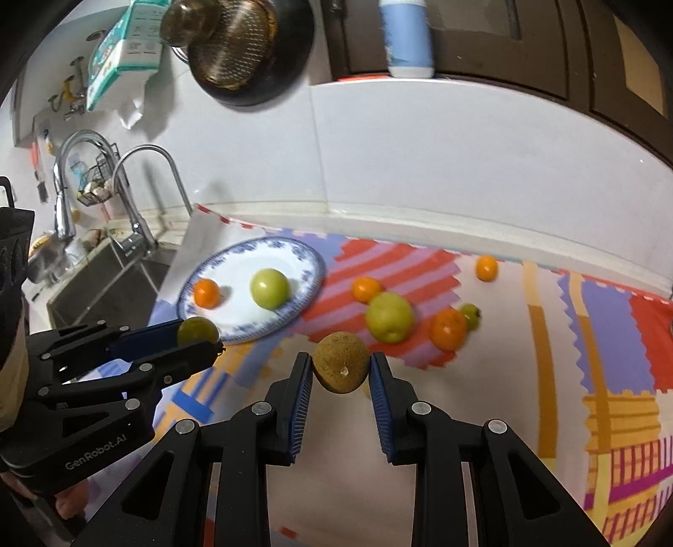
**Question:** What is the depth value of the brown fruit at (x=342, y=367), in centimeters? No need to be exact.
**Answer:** 11

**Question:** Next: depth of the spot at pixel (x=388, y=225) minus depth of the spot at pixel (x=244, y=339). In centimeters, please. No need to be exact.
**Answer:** 10

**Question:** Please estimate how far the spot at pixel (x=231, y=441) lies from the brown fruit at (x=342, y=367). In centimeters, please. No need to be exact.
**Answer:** 6

